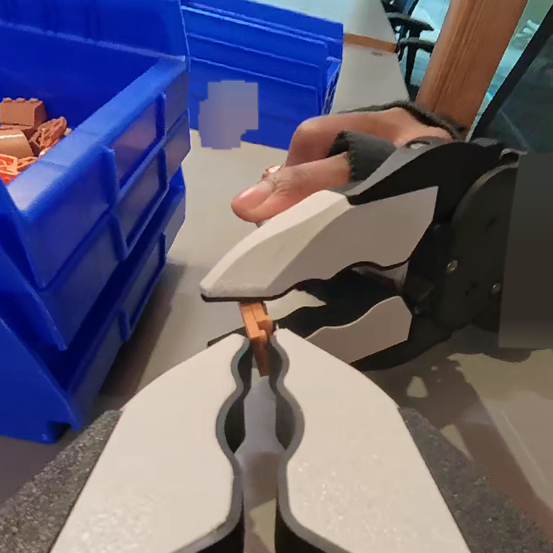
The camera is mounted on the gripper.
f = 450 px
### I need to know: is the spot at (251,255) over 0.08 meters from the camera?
yes

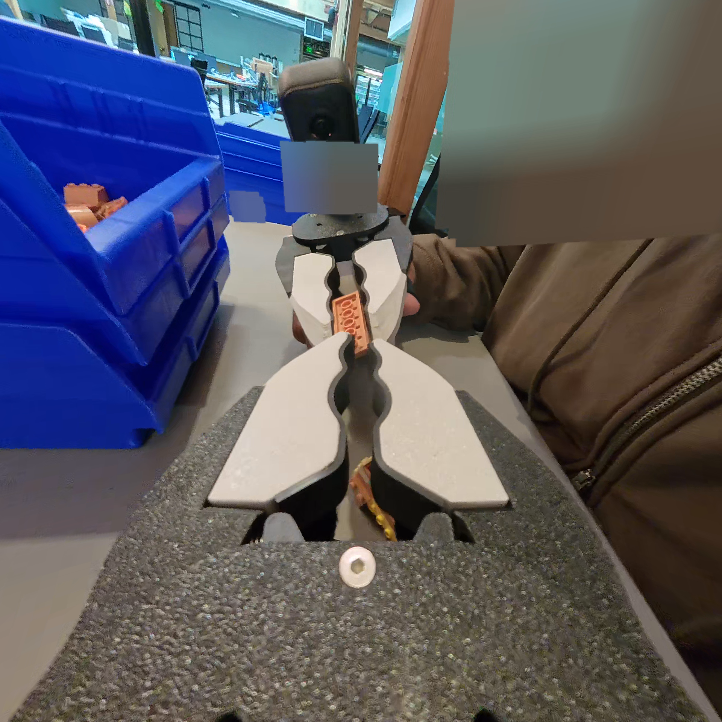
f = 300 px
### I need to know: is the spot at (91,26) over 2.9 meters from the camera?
yes

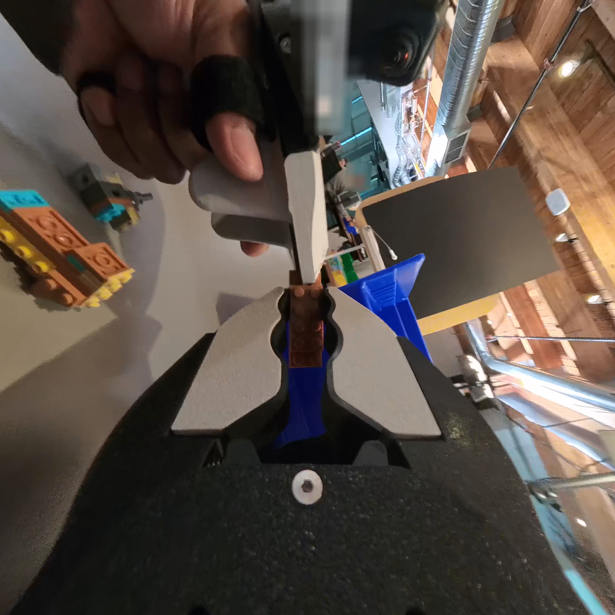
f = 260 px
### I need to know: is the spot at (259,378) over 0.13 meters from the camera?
no

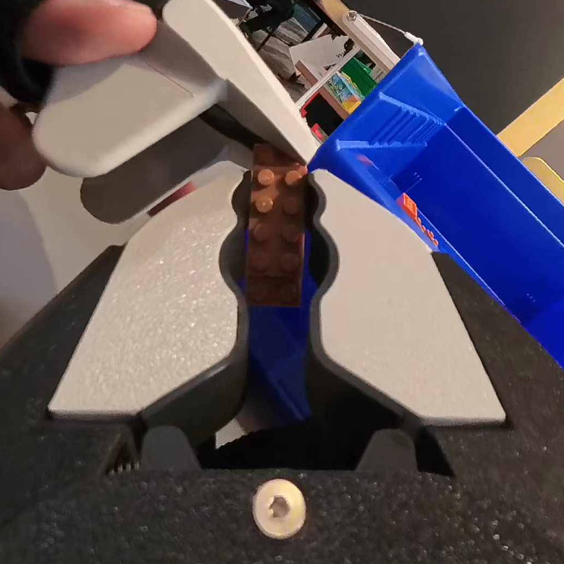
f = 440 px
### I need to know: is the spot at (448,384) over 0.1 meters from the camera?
no

